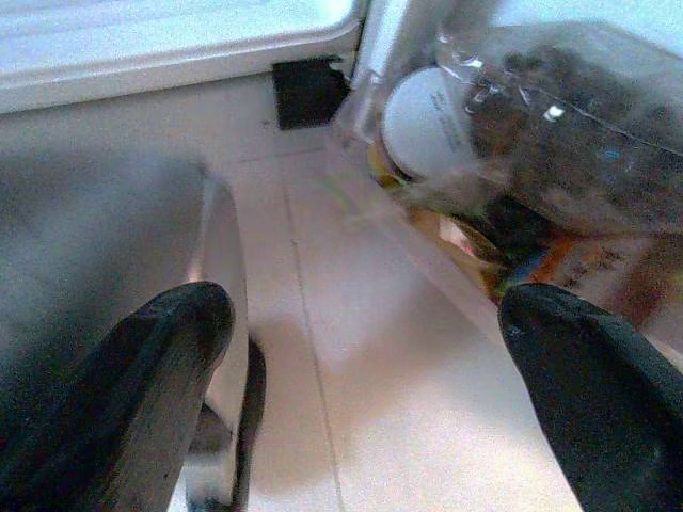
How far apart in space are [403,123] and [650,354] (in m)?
0.28

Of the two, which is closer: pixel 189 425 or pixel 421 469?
pixel 189 425

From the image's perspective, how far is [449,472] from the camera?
52.7cm

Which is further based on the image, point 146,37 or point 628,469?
point 146,37

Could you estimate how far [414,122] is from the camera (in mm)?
317

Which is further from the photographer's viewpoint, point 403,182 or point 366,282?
point 366,282

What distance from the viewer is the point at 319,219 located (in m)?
0.54

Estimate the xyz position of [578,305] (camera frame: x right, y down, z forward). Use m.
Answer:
(0.044, 0.010, 0.080)

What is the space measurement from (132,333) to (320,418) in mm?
489

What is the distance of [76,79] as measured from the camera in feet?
1.50

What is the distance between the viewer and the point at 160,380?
2.64 inches

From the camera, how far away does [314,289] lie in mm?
539

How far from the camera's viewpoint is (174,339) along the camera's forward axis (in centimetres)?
7.3

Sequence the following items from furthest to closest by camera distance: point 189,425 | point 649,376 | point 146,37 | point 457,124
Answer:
1. point 146,37
2. point 457,124
3. point 189,425
4. point 649,376

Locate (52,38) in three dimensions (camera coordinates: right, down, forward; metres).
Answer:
(-0.287, -0.211, 0.426)

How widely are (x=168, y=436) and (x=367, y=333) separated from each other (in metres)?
0.48

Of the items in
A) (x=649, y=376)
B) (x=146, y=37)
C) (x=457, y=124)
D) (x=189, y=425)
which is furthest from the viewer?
(x=146, y=37)

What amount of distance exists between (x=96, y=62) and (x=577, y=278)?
0.48m

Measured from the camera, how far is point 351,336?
53.9cm

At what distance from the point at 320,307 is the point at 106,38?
1.212 feet

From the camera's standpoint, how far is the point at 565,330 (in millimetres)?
78

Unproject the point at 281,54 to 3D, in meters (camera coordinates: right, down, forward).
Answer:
(-0.070, -0.224, 0.489)
